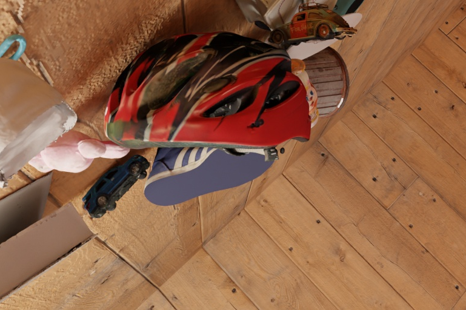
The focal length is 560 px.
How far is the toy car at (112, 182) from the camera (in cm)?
87.8
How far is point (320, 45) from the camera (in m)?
0.791
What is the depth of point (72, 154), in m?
0.619
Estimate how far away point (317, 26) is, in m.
0.646
